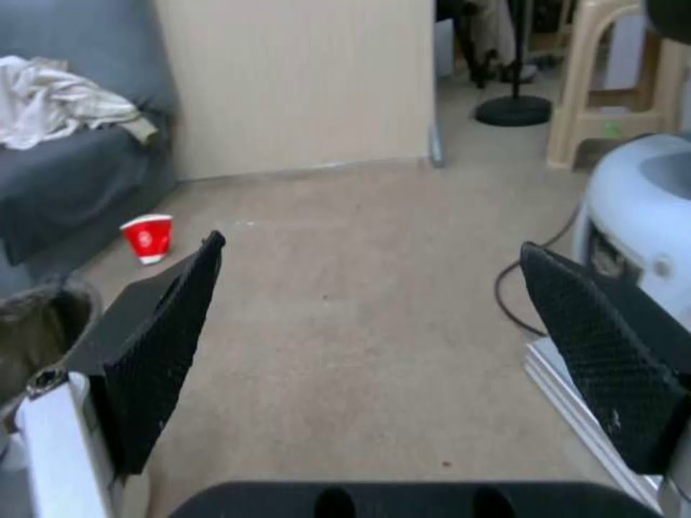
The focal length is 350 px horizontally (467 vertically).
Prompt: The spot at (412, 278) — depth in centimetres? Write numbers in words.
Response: Eighty-seven centimetres.

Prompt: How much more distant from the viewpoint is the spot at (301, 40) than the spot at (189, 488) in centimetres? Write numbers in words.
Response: Eighty-eight centimetres.

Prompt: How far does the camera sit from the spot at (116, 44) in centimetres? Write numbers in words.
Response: One hundred thirty-four centimetres.

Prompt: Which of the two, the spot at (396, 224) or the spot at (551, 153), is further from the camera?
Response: The spot at (551, 153).

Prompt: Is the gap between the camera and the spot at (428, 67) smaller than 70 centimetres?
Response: Nope.

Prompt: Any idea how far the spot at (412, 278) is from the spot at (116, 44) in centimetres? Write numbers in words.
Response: One hundred thirty-two centimetres.

